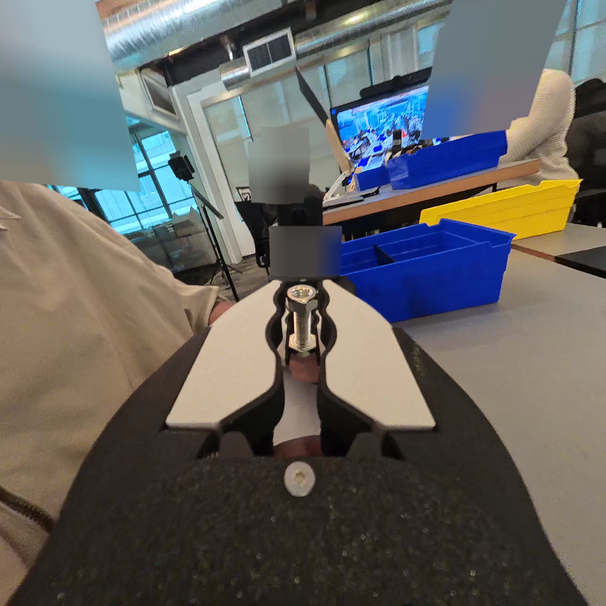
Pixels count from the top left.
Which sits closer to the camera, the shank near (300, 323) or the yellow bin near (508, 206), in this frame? shank
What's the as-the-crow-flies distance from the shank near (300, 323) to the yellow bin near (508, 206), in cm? 64.4
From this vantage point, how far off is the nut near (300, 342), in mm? 154
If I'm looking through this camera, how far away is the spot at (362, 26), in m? 3.318
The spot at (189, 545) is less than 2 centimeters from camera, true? No.
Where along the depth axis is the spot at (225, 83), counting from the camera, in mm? 3695
